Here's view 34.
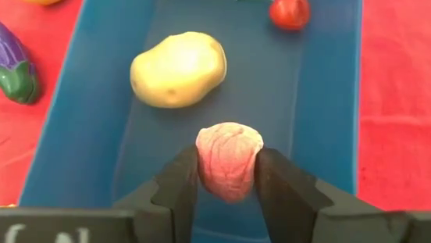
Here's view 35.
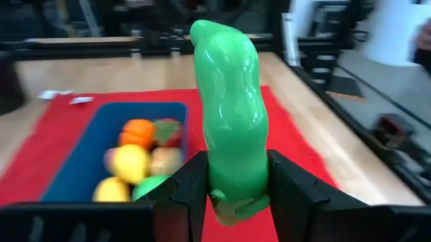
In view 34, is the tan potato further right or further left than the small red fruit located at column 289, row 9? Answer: left
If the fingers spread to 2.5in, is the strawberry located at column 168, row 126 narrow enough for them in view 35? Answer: yes
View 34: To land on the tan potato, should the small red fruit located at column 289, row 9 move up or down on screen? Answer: down
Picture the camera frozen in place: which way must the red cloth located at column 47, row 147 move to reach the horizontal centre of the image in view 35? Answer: right
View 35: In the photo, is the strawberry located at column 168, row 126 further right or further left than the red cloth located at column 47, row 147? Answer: right
